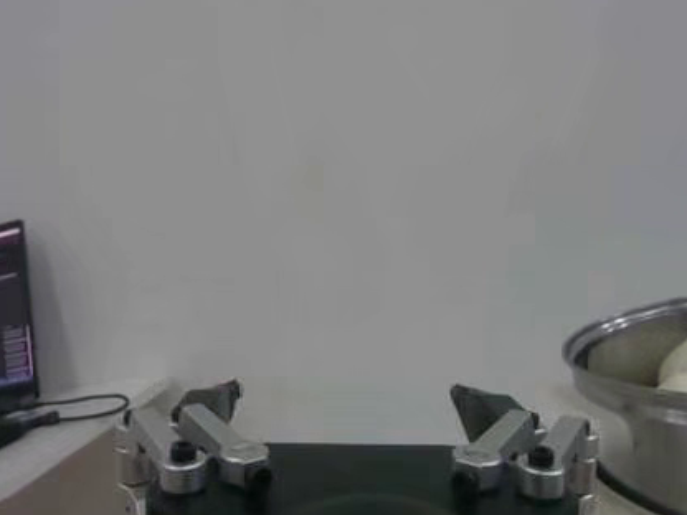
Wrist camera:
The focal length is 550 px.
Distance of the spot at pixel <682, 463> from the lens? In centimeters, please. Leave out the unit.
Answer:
28.3
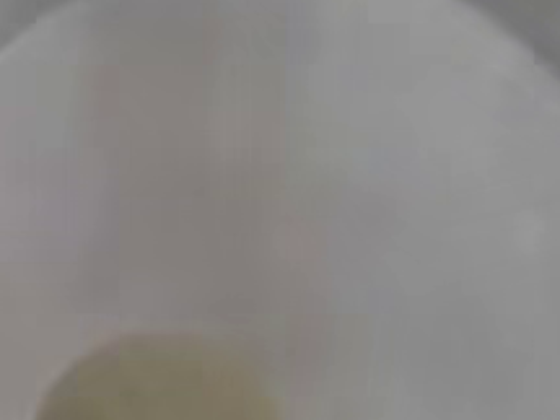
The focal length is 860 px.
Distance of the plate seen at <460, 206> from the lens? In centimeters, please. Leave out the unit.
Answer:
33.5
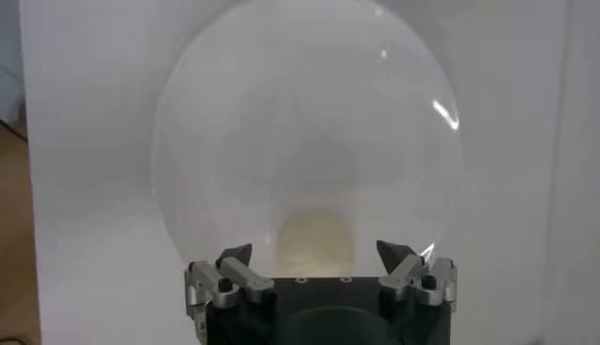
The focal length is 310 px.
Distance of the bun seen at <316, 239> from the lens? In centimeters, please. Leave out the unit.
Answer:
31.9
